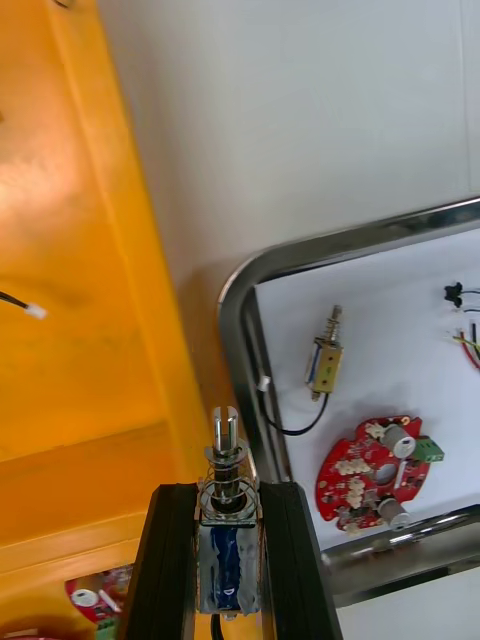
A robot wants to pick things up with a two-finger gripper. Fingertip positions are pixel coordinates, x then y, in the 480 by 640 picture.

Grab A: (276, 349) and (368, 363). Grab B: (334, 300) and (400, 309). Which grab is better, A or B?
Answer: A

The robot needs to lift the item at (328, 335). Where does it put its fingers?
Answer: [[296, 346], [350, 360]]

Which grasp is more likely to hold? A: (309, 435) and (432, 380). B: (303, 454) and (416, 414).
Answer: B

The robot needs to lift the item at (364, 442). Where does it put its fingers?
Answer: [[308, 453], [407, 501]]

